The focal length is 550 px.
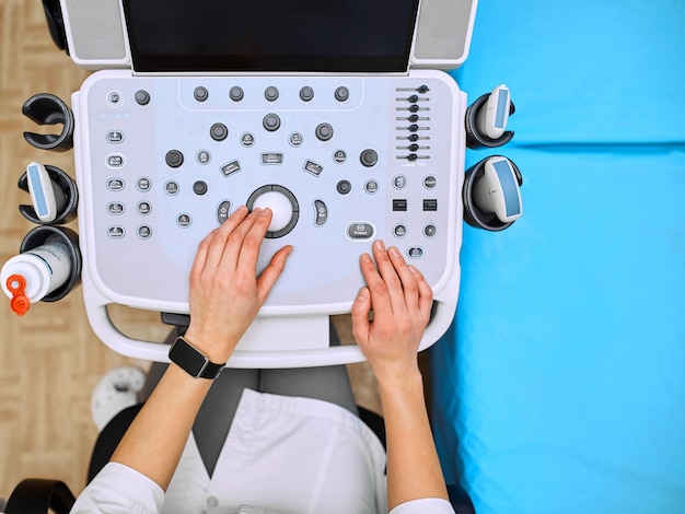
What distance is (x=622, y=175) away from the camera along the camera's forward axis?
0.92m

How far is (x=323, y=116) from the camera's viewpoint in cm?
76

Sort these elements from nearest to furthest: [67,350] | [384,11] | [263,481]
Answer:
[384,11] → [263,481] → [67,350]

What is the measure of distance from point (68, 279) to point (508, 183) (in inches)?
23.9

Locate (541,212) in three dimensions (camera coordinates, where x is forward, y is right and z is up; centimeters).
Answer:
(92, 33, 7)

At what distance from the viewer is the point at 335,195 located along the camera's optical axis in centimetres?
76

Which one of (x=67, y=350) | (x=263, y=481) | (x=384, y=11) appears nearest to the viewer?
(x=384, y=11)

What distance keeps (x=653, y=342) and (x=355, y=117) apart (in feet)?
1.98

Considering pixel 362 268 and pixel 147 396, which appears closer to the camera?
pixel 362 268

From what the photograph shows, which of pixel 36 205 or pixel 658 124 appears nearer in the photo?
pixel 36 205

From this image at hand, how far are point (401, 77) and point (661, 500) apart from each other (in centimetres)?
77

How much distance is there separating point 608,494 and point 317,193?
2.16ft

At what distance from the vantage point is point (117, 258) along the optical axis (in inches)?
30.0

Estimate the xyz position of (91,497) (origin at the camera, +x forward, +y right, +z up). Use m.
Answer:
(0.67, -0.30, -0.29)

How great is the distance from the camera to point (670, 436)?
88 cm

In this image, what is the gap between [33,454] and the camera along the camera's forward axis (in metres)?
1.35

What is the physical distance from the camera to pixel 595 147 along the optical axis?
946mm

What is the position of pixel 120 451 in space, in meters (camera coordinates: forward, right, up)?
(0.72, -0.29, -0.25)

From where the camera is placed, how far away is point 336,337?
1.04 m

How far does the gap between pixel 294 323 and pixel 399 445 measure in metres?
0.22

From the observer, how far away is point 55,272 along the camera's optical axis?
721 millimetres

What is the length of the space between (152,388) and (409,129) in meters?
0.68
